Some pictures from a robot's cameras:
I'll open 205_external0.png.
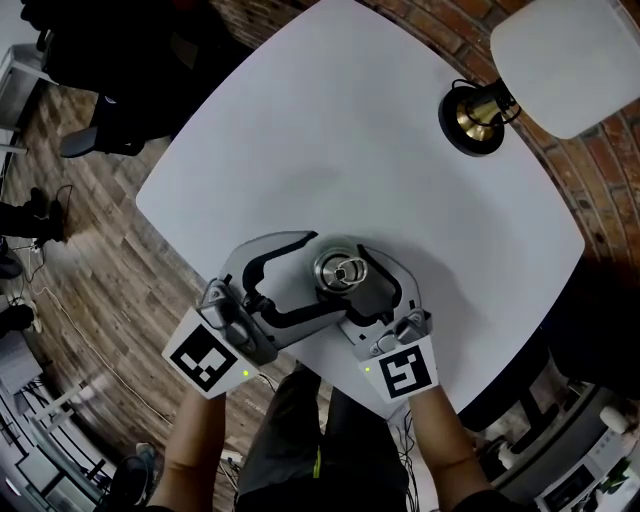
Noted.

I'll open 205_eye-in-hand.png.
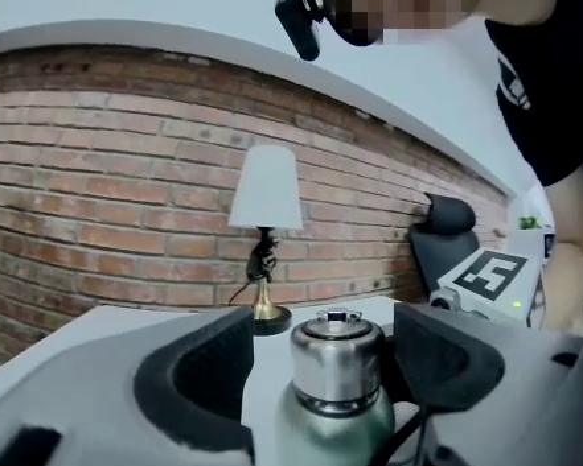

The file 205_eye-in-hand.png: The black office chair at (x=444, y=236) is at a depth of 27 inches.
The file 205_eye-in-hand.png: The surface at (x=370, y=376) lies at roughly 4 inches from the camera.
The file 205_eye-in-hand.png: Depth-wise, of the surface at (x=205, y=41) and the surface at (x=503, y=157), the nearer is the surface at (x=205, y=41).
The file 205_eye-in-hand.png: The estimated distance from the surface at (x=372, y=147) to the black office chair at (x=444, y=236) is 19 inches.
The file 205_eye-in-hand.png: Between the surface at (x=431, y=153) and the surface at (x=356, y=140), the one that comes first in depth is the surface at (x=356, y=140).
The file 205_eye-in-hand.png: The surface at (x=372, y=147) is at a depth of 28 inches.
